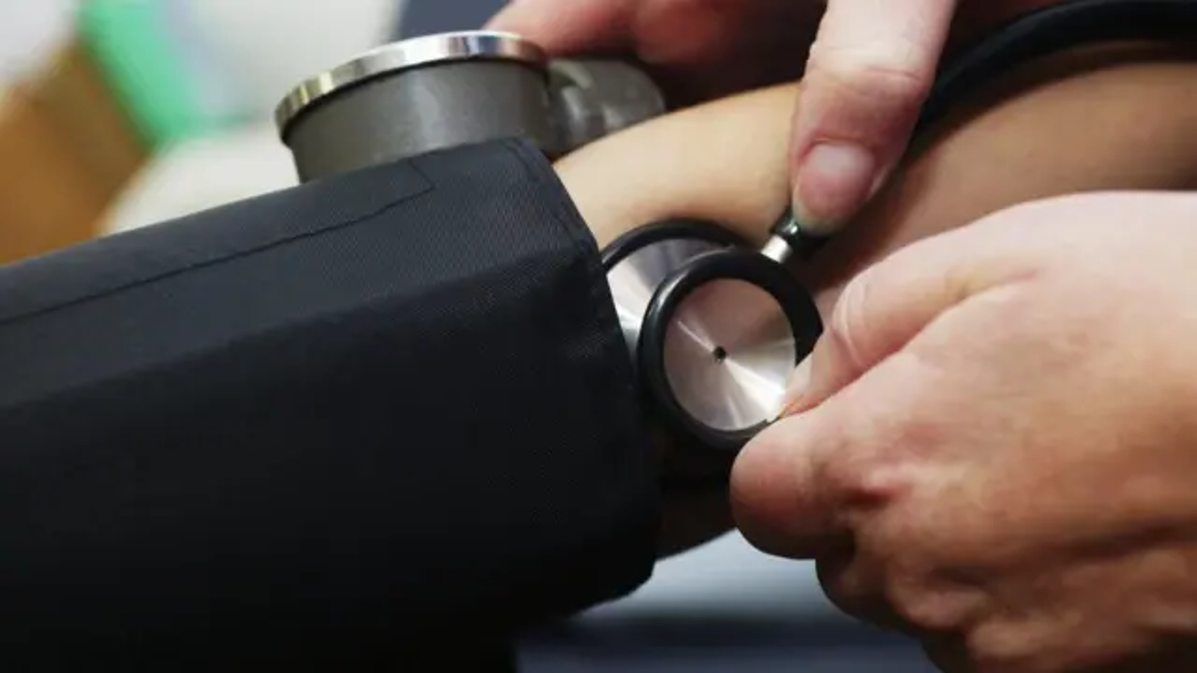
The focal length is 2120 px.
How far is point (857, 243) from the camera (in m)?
0.487
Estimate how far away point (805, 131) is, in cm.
46.2
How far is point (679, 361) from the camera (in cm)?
44.1
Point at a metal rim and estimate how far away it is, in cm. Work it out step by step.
Location: (408, 60)
Endpoints: (275, 109), (533, 43)
Apparent size = sqrt((533 - 275)^2 + (109 - 43)^2) = 266 px
Real size: about 6.0 cm
Distance from the camera = focal length * real size / apparent size = 2120 * 6.0 / 266 = 47.8 cm
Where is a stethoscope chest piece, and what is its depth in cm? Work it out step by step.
Location: (709, 331)
Endpoints: (663, 223), (754, 434)
Apparent size = sqrt((754 - 663)^2 + (434 - 223)^2) = 230 px
Real size: about 4.8 cm
Distance from the camera = focal length * real size / apparent size = 2120 * 4.8 / 230 = 44.2 cm
